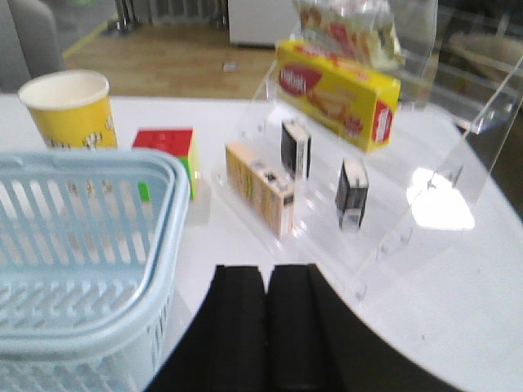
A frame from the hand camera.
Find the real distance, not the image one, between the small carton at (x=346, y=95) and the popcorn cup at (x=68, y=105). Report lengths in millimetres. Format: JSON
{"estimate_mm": 356}
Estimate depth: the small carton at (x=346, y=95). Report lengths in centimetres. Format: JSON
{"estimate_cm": 47.9}
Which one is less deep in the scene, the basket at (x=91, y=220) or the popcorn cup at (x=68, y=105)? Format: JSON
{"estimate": "basket"}
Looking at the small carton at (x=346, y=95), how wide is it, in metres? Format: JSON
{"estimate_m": 0.084}
